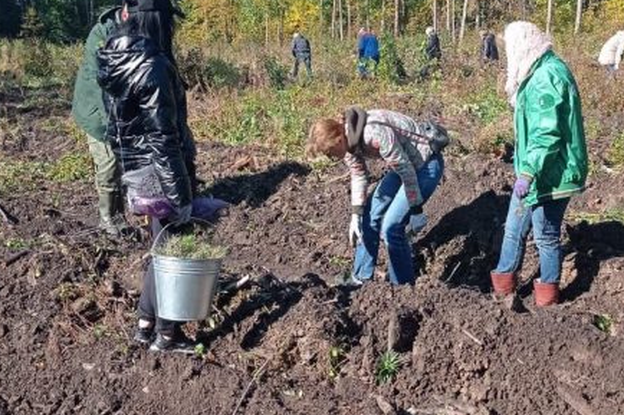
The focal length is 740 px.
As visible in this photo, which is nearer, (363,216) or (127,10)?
(127,10)

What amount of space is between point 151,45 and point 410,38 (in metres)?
24.3

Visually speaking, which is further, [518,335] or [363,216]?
[363,216]

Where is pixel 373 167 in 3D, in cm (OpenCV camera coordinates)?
(64, -42, 773)

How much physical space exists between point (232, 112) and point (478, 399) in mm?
8133

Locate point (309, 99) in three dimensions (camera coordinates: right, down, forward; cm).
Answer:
(-3, -182, 1245)

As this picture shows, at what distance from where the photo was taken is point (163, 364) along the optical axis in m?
3.85

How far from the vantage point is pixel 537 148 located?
4.36 m

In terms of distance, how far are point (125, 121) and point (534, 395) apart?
2409mm

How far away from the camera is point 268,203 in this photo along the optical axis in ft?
24.4

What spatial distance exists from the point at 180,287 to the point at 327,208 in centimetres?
353

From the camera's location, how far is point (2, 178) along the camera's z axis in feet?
26.5

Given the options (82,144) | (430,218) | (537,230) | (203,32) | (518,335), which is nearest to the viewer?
(518,335)

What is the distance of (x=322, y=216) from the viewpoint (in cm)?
699

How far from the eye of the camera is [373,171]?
301 inches

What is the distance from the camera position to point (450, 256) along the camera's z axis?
5914mm

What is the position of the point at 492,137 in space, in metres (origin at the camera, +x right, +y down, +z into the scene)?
(2.03, -0.79, 8.22)

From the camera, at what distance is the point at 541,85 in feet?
14.3

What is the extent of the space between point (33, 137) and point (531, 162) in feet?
26.4

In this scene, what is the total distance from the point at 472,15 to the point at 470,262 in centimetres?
3472

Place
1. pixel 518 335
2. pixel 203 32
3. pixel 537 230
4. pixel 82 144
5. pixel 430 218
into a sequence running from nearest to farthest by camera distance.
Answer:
1. pixel 518 335
2. pixel 537 230
3. pixel 430 218
4. pixel 82 144
5. pixel 203 32

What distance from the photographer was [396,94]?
1286cm

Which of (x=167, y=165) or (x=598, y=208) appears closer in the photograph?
(x=167, y=165)
